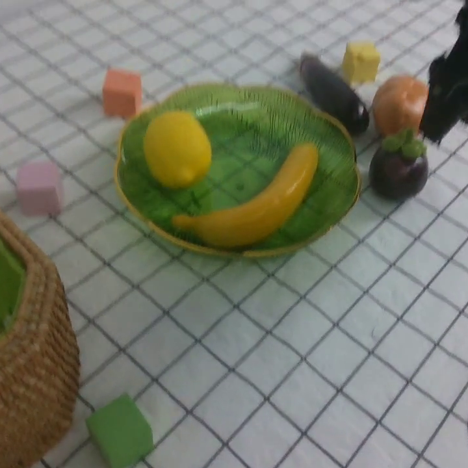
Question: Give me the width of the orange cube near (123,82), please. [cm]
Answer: 4.2

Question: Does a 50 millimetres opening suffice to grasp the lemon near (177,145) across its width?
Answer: No.

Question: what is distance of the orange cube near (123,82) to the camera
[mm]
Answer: 652

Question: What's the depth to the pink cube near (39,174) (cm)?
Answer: 56.1

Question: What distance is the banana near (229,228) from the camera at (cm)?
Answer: 54.4

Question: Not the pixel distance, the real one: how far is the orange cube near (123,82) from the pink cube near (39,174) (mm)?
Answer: 155

